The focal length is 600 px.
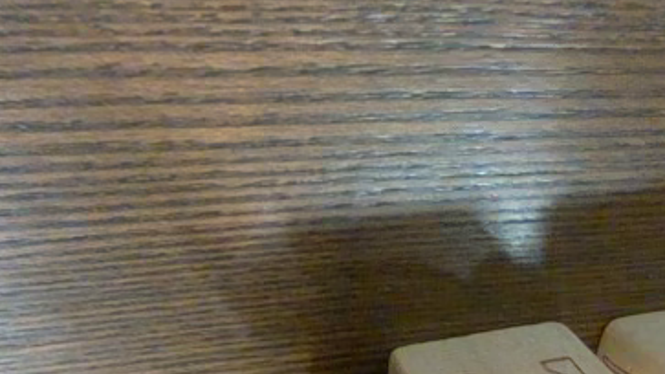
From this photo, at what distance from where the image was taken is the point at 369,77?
7.4cm

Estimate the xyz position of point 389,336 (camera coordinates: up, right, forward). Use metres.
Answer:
(-0.023, 0.009, 0.089)

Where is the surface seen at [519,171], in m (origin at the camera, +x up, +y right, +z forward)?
(0.002, 0.026, 0.084)

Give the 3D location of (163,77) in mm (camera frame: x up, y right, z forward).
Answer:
(12, -19, 68)

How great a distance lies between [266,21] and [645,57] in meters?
0.051

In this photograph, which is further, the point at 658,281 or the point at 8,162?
the point at 658,281

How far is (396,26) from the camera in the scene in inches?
2.83

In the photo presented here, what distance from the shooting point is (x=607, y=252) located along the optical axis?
0.093m

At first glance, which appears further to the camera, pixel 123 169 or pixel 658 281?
pixel 658 281

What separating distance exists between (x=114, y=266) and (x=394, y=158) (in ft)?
0.127

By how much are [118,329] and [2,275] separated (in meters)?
0.016

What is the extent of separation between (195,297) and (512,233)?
4.6cm

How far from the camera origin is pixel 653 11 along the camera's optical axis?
7.9 cm

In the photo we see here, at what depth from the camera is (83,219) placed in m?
0.072

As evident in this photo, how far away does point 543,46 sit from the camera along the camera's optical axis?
0.254 ft

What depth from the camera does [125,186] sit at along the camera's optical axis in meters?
0.072

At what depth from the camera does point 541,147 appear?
0.272ft

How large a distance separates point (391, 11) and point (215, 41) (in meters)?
0.021

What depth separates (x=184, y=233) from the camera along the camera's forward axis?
7.6 cm

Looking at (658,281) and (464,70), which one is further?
(658,281)
